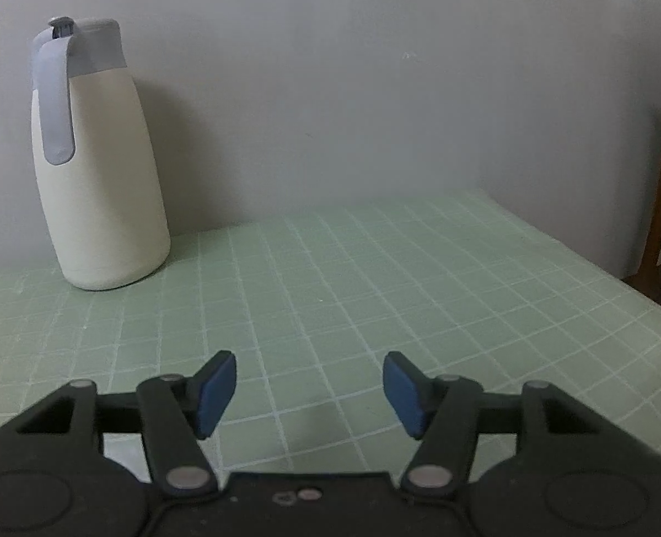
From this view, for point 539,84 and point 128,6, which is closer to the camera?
point 128,6

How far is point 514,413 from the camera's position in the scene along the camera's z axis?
0.279 feet

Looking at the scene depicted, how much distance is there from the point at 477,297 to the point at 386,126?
0.936 feet

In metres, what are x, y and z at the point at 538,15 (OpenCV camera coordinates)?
(0.340, -0.403, 0.507)

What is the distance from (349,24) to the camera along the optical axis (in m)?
0.45

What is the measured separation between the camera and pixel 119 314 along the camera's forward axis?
0.34 m

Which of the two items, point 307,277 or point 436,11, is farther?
point 436,11

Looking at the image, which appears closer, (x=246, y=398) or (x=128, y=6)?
(x=246, y=398)

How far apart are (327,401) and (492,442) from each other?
10.4 cm

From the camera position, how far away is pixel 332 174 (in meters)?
0.53

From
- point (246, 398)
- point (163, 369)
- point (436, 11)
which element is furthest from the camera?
point (436, 11)

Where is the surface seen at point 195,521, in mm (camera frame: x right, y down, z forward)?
(-18, 35, 47)

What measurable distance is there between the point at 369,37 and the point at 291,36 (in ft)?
0.33

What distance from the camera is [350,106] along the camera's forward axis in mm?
499

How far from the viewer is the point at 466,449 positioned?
6.6 cm

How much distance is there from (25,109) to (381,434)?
52.6cm

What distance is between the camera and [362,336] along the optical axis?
12.03 inches

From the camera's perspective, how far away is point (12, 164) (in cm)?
40.0

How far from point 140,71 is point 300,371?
1.274 feet

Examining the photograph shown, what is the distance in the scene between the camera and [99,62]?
0.989 ft

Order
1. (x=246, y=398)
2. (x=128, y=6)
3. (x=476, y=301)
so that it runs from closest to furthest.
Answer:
(x=246, y=398), (x=476, y=301), (x=128, y=6)

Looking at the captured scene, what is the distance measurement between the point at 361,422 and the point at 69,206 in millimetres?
322

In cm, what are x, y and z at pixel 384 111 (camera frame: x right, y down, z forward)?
(7.3, -20.7, 51.4)
